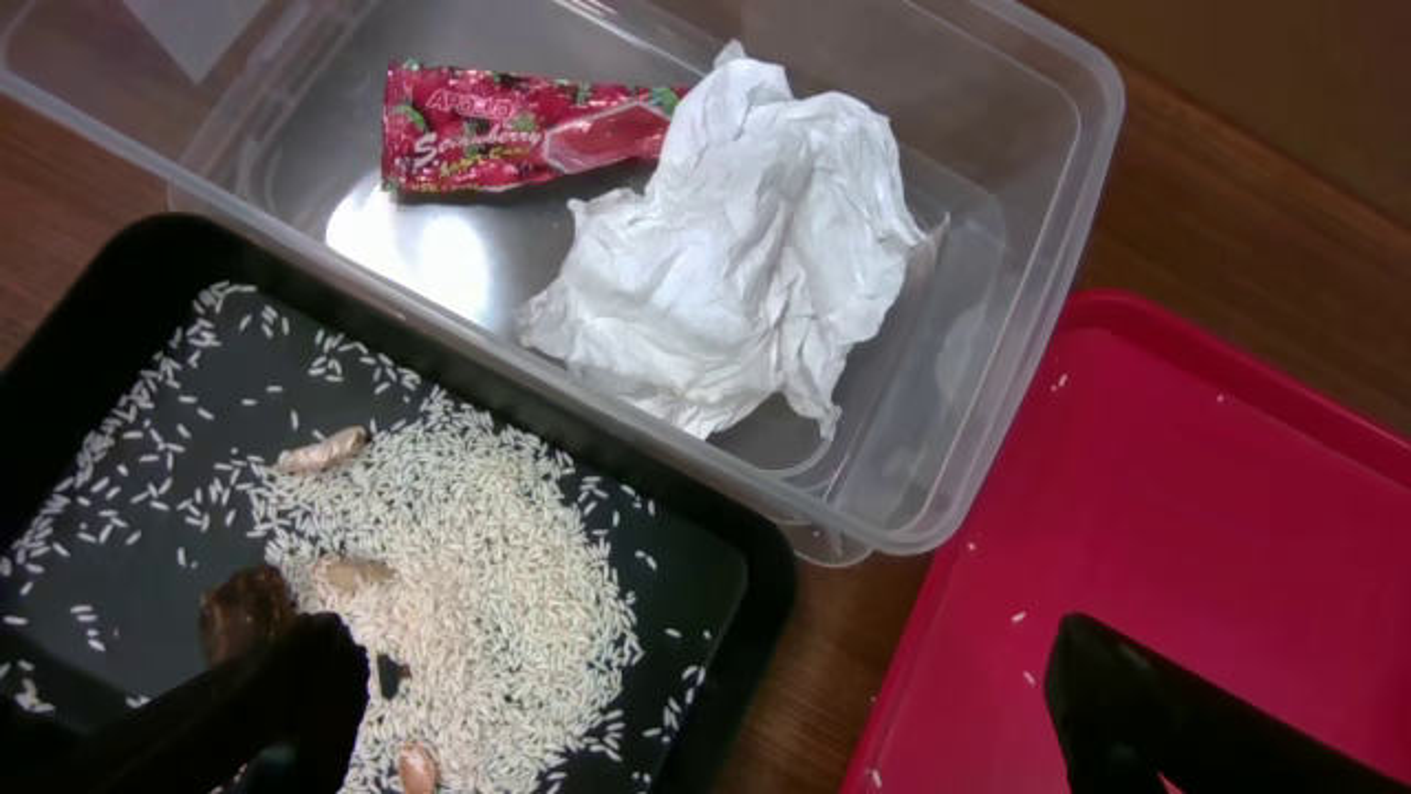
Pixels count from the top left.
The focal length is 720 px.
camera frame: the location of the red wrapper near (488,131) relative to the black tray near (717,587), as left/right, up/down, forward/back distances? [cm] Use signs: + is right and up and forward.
-9.7, 18.9, 1.5
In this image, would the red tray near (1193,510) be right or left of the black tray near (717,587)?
right
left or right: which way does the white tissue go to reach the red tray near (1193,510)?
right
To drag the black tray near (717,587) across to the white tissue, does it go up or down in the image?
up
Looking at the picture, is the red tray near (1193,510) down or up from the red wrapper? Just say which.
down
